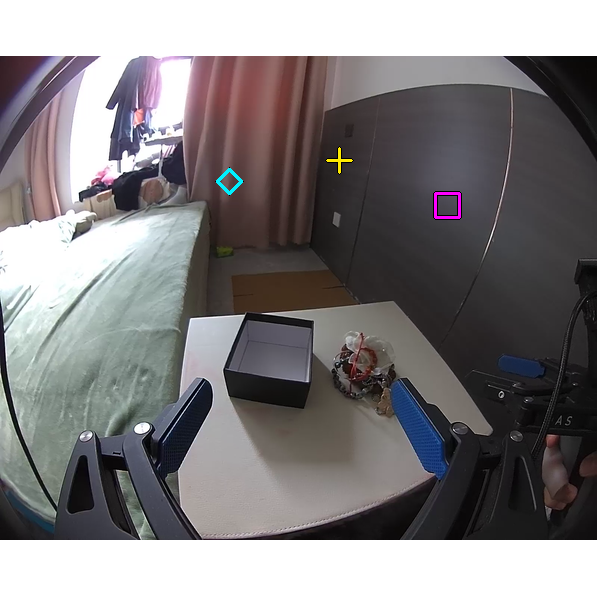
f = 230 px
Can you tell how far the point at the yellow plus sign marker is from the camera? 47 inches
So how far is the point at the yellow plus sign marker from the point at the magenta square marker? 35 inches
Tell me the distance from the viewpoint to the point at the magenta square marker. 24 inches
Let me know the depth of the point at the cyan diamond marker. 52 inches
